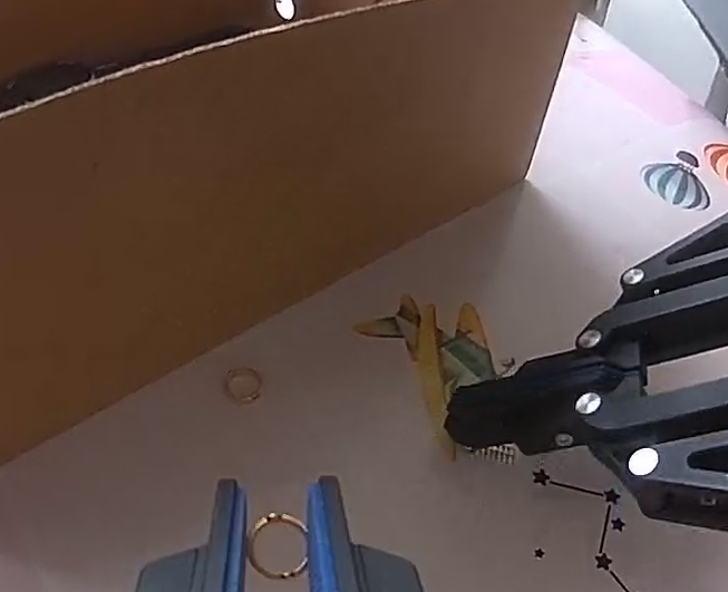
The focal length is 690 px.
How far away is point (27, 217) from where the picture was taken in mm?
140

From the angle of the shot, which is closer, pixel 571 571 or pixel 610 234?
pixel 571 571

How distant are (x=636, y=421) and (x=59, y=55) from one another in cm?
32.8

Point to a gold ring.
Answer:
(273, 546)

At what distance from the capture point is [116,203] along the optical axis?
0.157 m

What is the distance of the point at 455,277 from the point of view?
27.4 cm

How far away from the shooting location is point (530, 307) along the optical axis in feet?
0.883

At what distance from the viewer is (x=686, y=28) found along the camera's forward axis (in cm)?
117.9

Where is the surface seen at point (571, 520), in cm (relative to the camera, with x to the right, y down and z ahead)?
(6.8, 7.0, 20.5)

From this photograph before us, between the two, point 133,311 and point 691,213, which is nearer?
point 133,311

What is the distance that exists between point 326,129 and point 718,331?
12.5 cm

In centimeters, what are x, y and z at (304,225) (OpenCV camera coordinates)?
(-1.9, -2.3, 22.0)

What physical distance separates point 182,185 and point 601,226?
217 mm

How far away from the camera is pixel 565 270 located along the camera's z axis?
0.289 m

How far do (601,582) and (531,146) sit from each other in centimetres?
19.9

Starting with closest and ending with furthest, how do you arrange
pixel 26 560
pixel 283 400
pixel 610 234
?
pixel 26 560, pixel 283 400, pixel 610 234

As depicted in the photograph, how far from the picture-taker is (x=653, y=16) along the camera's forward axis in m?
1.228

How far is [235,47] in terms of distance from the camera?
15.2cm
